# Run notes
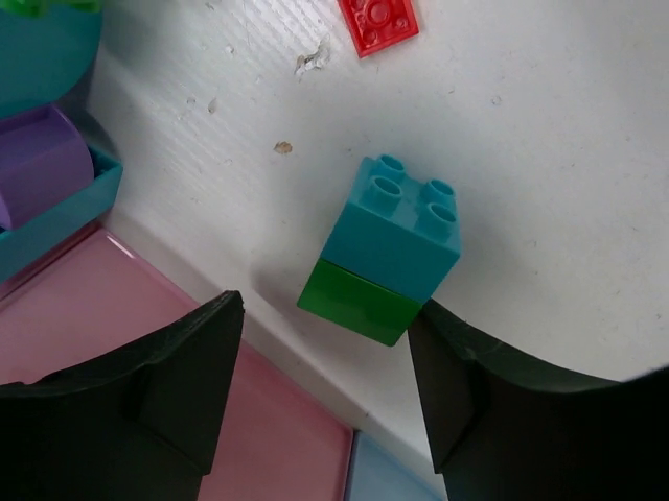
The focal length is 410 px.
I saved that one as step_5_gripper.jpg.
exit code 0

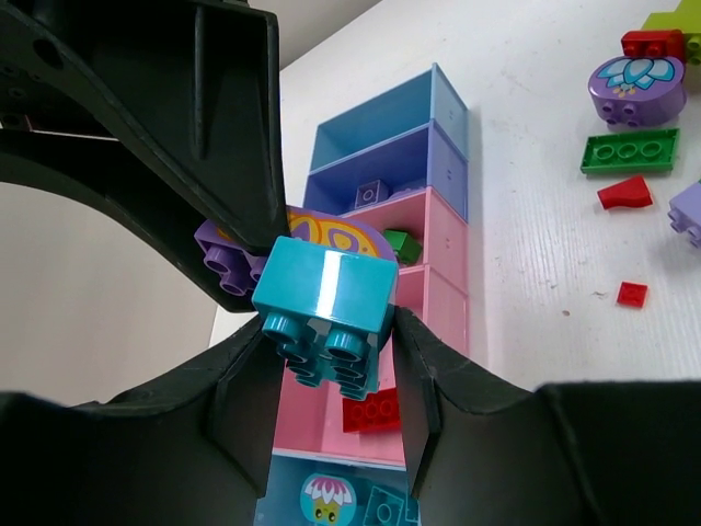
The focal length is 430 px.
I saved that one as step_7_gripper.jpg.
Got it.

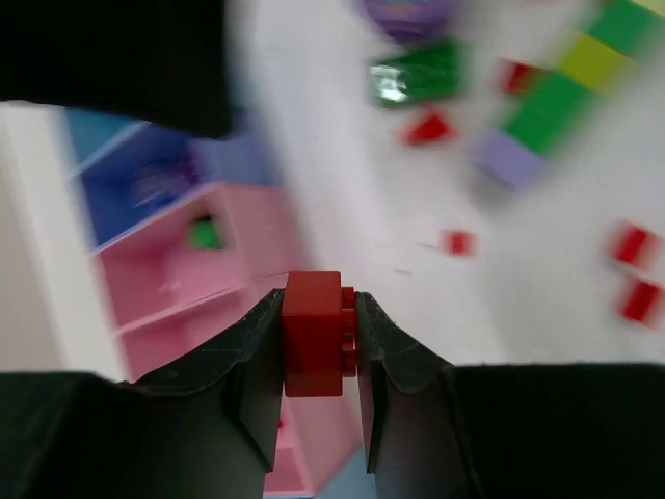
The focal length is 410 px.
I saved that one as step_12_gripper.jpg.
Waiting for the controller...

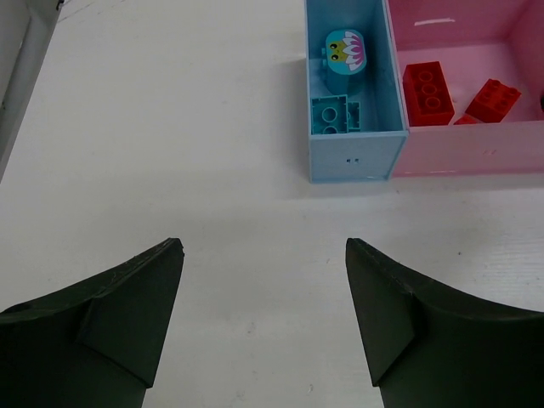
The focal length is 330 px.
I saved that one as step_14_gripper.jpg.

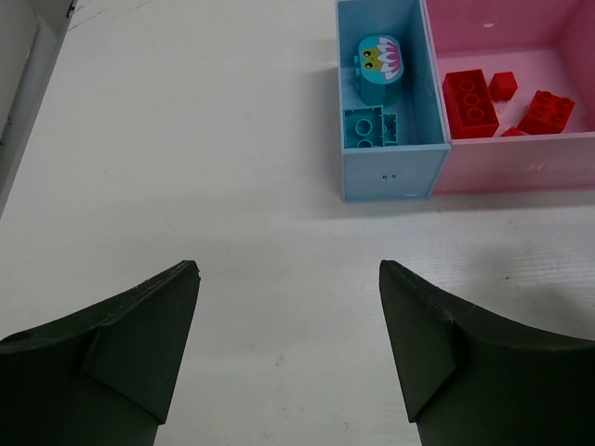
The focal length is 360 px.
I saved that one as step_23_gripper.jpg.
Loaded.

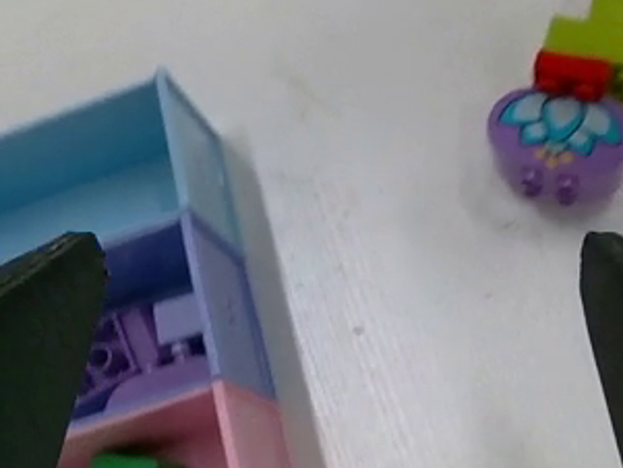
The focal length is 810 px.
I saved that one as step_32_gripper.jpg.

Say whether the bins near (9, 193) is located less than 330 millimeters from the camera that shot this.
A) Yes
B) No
B

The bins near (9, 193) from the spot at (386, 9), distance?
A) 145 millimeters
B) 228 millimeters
B

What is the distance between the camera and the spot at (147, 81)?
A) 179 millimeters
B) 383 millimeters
B

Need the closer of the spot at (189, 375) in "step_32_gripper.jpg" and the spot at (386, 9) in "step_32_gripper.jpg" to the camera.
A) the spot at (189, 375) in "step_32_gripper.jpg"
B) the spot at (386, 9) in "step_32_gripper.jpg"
A

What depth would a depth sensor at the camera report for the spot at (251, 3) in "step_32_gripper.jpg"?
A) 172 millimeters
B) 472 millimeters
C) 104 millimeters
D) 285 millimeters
B

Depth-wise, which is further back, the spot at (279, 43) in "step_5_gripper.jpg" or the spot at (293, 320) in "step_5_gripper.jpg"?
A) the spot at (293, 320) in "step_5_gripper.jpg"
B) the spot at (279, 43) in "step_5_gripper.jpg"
A

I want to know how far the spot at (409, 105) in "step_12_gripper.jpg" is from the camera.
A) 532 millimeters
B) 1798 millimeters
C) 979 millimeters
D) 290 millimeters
D

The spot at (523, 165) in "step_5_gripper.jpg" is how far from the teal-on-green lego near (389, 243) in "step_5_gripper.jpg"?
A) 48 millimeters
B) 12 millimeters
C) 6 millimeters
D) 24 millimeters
A

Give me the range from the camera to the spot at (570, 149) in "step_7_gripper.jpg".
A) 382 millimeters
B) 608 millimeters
A

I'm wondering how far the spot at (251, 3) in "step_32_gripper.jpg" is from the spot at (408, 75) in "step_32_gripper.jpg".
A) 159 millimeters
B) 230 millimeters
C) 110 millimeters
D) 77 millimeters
C

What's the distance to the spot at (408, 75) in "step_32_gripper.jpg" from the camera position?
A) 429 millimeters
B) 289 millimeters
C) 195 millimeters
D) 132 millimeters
A

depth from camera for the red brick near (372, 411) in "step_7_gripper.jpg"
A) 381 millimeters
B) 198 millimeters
A

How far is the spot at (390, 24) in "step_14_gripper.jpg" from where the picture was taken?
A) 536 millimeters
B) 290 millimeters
B

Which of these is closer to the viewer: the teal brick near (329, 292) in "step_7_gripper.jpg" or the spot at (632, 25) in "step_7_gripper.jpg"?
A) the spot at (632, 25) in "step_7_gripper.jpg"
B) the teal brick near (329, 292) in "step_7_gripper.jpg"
B

